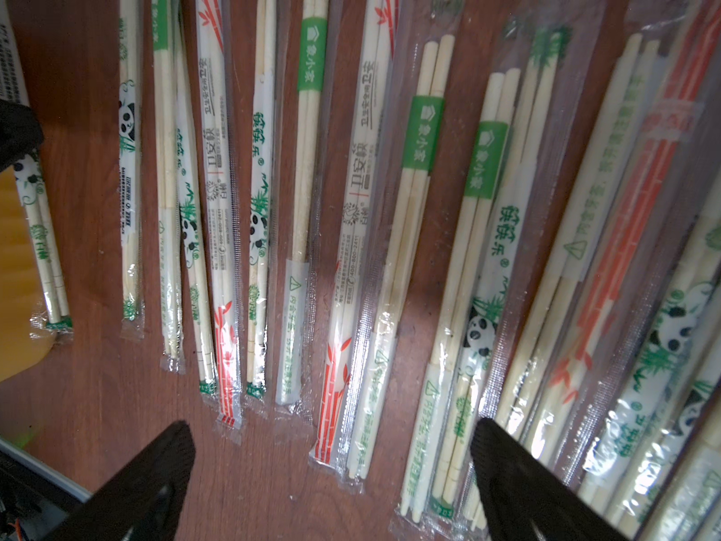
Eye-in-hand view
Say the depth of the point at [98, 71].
158mm
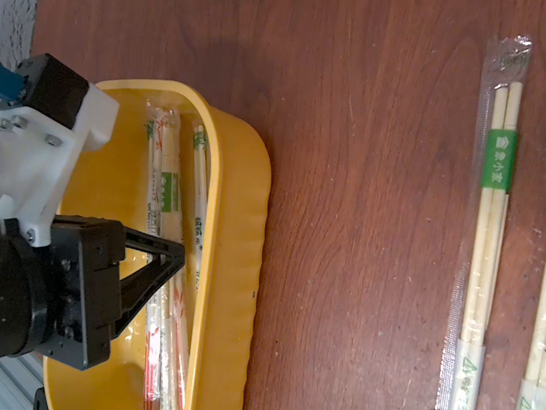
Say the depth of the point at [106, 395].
341mm
